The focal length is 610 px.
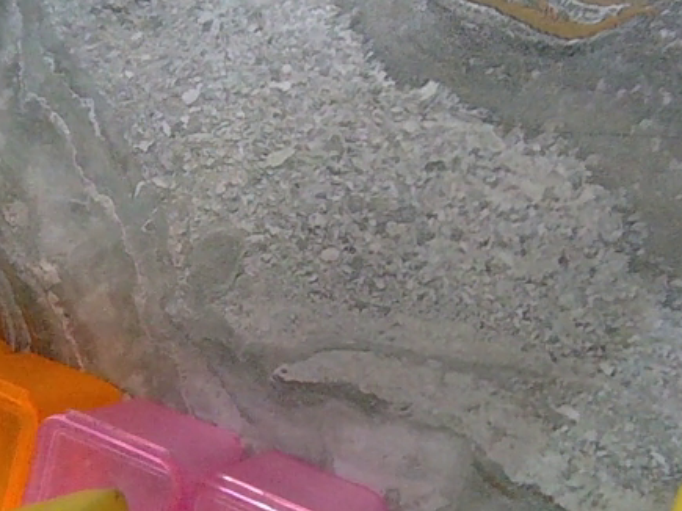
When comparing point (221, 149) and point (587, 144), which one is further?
point (221, 149)

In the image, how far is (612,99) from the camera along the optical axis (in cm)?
9.3

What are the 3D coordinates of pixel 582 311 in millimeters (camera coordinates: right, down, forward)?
(38, 9, 94)

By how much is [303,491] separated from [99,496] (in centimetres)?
3.0

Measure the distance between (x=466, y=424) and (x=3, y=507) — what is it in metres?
0.079

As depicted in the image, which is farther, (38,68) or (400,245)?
(38,68)

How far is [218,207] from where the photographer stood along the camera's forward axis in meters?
0.119

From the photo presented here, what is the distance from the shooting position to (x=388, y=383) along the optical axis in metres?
0.106

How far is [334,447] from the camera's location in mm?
109

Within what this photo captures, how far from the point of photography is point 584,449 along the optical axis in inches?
3.66

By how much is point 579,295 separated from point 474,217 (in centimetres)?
2.1

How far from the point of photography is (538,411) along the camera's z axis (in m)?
0.096

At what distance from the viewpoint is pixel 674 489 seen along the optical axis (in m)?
0.088

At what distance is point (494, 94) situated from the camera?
100 mm

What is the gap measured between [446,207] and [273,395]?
47 millimetres

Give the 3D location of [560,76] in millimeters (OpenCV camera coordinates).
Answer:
(35, -29, 97)

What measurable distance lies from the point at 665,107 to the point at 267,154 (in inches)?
2.68

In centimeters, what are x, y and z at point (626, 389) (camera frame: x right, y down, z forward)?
(4.5, 2.1, 9.1)

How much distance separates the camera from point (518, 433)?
97 millimetres

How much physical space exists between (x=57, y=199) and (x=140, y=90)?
30mm

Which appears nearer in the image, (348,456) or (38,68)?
(348,456)
